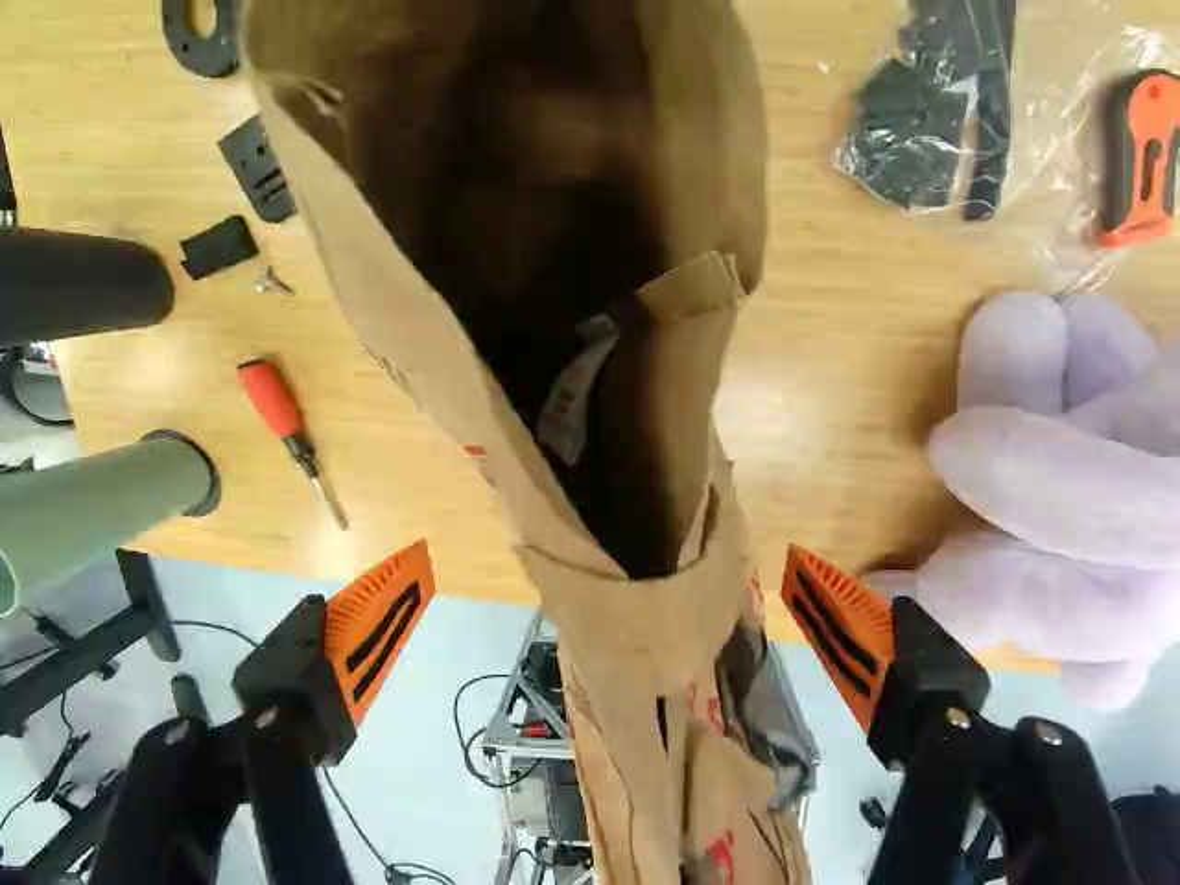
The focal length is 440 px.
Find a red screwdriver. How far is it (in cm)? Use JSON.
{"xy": [260, 377], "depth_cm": 36.6}
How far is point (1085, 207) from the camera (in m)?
0.289
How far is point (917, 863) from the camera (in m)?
0.077
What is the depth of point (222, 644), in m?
1.496
